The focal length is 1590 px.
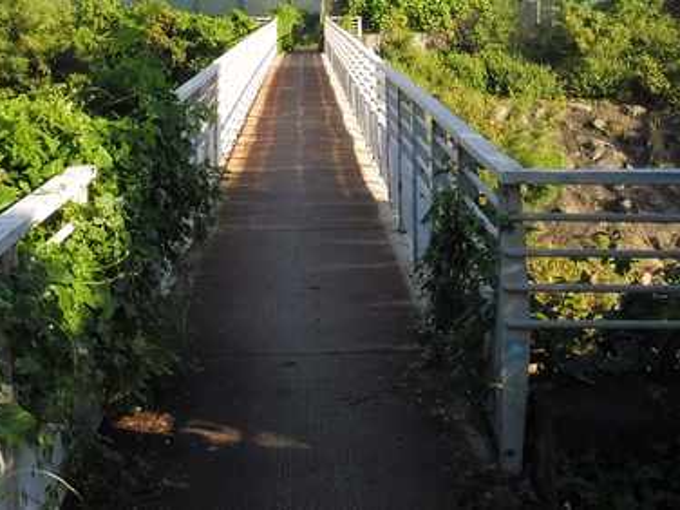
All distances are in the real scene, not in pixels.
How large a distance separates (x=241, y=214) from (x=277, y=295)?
129 inches

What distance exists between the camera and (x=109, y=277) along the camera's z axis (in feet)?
18.7

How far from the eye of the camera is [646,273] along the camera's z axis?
13.9 metres

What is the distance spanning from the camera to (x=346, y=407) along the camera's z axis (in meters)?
6.41

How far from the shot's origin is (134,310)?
5988 mm

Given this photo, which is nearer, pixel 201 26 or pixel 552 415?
pixel 552 415

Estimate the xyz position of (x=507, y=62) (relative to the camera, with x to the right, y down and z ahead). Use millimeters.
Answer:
(5331, -6140, 50714)

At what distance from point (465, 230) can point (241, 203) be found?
627cm

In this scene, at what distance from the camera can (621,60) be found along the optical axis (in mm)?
49874

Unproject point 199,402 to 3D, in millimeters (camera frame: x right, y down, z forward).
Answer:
(-574, 604, 6502)

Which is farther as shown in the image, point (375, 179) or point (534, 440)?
point (375, 179)

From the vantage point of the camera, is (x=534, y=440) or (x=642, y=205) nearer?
(x=534, y=440)

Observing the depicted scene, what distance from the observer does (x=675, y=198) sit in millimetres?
36612

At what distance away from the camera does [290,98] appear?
28805 mm

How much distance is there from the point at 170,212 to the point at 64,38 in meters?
45.2

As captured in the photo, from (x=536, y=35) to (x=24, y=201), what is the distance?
49.6 metres

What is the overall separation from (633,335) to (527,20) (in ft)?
164

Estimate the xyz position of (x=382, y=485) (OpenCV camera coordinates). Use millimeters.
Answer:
(146, 796, 5486)

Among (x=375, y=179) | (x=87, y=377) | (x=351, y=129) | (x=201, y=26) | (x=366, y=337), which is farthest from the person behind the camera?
(x=201, y=26)

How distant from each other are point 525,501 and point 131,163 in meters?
2.47

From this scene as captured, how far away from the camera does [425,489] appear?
5.47 metres

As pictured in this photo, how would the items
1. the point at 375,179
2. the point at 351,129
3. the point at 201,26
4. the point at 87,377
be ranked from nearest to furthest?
the point at 87,377 → the point at 375,179 → the point at 351,129 → the point at 201,26

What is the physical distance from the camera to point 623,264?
7.03 m
